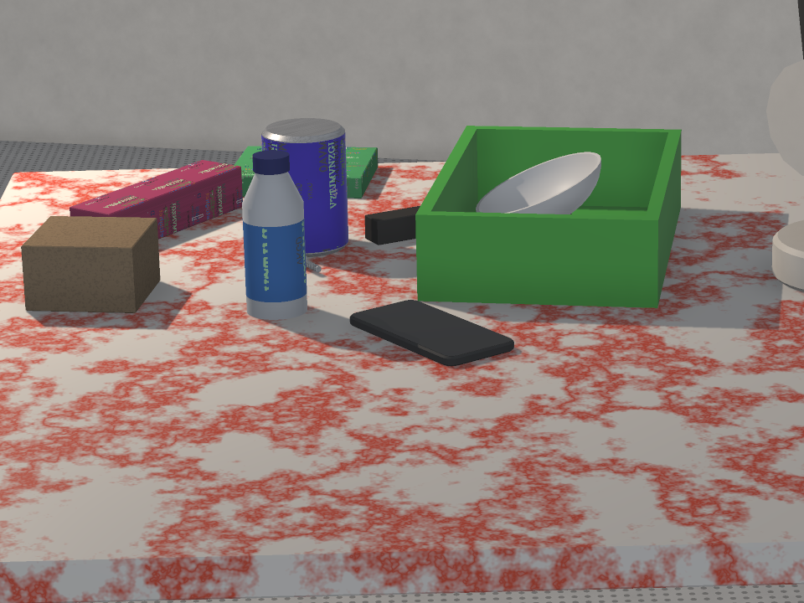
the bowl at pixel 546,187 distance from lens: 2.36 m
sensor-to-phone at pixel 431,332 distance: 2.06 m
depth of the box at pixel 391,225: 2.32 m
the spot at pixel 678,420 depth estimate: 1.88 m
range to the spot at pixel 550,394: 1.94 m
